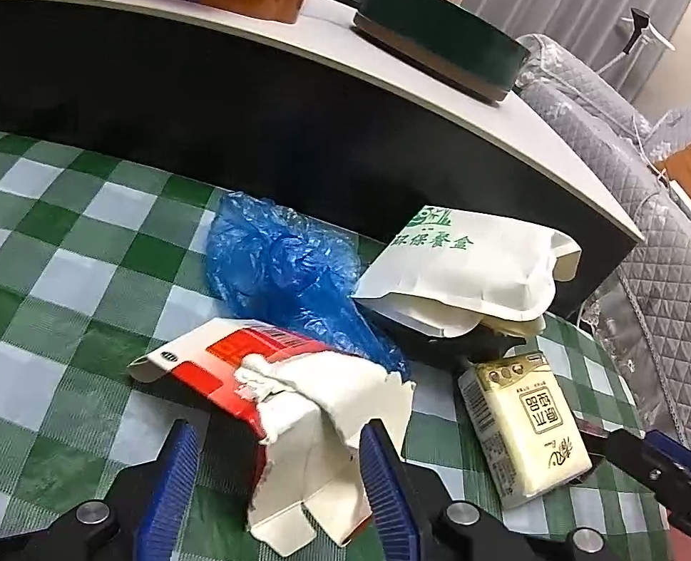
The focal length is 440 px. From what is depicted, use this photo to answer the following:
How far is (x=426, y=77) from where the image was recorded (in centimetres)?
28.0

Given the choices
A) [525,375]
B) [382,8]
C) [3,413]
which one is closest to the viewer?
[3,413]

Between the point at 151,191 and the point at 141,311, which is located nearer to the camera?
the point at 141,311

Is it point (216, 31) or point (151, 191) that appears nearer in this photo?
point (216, 31)

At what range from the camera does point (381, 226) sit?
280 mm

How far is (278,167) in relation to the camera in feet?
0.821

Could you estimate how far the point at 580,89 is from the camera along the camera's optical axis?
1.436 m

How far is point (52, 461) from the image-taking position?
0.115 meters

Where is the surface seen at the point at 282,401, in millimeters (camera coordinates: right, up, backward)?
(-19, -37, -129)

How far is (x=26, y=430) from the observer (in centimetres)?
11.6

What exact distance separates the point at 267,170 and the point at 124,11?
0.126 m

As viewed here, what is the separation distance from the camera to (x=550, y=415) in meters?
0.200

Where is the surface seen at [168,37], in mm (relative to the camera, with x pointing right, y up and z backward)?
(-88, 132, -194)

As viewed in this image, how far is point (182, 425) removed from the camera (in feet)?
0.345

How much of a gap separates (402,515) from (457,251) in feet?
0.499

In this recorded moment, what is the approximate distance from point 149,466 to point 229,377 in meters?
0.050

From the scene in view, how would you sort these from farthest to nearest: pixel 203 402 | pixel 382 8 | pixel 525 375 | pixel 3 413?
pixel 382 8 → pixel 525 375 → pixel 203 402 → pixel 3 413

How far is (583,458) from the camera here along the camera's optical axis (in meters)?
0.190

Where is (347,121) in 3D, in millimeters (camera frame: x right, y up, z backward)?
(3, 88, -233)

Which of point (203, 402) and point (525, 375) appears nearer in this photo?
point (203, 402)

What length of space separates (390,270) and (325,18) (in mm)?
233

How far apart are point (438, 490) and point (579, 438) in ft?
0.522

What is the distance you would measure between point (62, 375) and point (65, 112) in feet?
0.562
